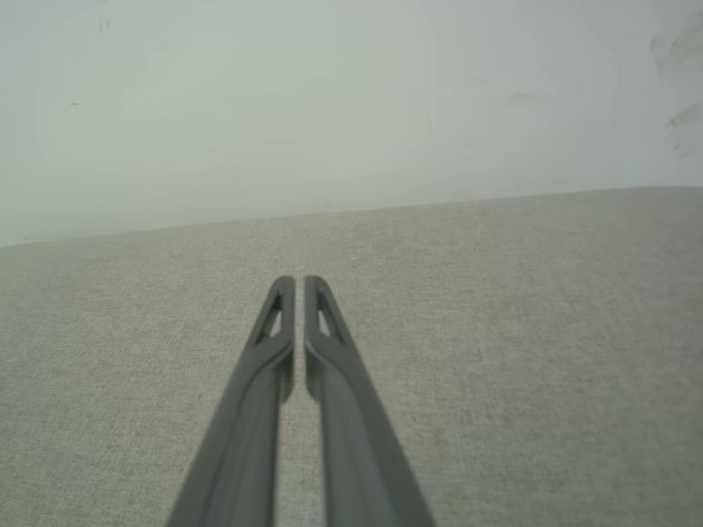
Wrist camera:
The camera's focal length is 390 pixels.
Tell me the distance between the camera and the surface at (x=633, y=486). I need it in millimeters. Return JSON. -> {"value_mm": 176}
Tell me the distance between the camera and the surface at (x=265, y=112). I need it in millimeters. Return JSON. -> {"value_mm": 544}
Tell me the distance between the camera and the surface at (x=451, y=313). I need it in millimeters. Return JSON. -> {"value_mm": 274}
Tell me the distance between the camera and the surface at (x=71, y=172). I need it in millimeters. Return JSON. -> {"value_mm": 609}
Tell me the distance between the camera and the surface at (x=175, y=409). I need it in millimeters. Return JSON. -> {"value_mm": 220}
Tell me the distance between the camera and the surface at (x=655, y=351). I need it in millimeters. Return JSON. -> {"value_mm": 234}
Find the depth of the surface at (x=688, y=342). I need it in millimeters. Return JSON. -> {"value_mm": 238}
